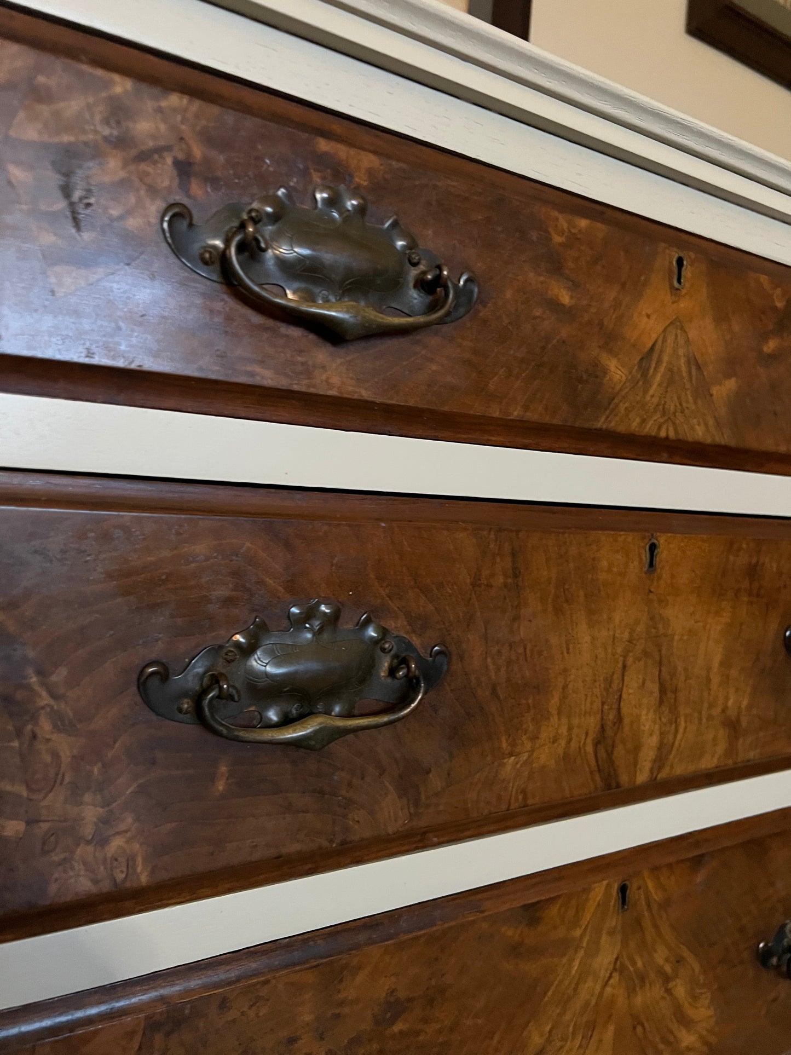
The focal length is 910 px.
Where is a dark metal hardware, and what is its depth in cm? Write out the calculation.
Pixel: (323, 263)
Edge pixels: (161, 222), (474, 301)
Size in the image = √((474 − 161)² + (301 − 222)²) = 323 px
Real size ≈ 12.5 cm
Depth = focal length × real size ÷ size in the image = 910 × 12.5 ÷ 323 = 35.2 cm
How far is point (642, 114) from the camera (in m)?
0.421
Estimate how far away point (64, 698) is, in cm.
32.3
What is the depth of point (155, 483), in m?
0.340
